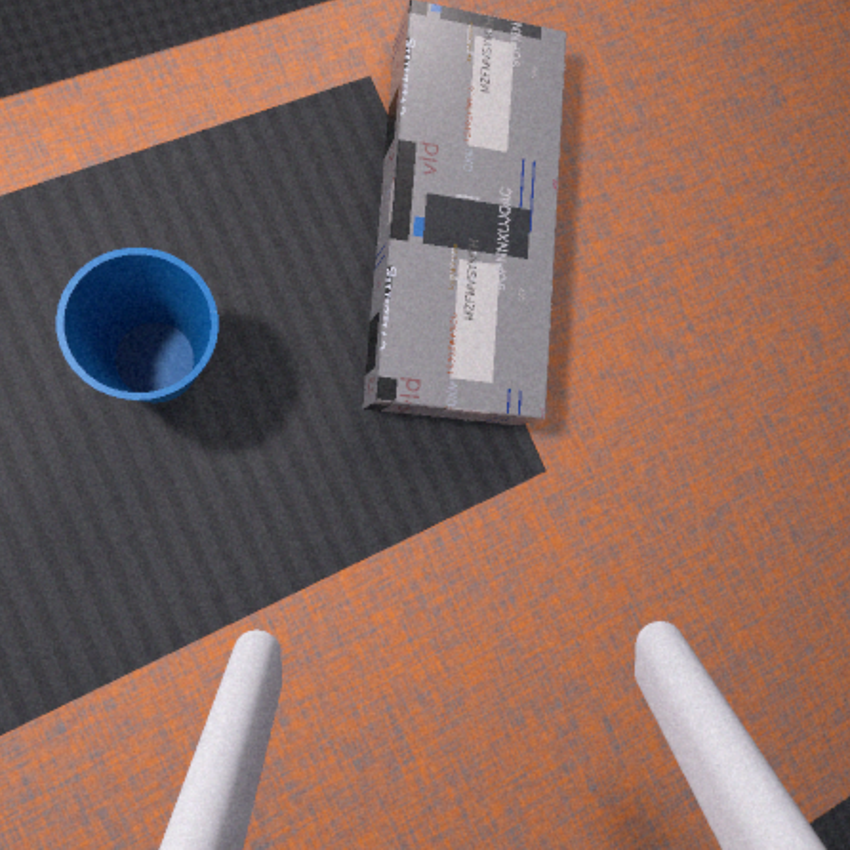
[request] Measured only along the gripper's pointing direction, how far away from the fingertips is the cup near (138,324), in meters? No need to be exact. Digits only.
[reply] 0.30
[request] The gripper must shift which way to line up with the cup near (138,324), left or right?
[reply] left
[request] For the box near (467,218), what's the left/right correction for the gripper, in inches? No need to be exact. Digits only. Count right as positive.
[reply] 1
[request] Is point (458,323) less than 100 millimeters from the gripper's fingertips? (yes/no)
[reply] no
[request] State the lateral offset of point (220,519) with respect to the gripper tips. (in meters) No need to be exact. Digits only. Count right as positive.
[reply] -0.11
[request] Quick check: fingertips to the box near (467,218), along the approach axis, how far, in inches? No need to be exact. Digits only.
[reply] 13
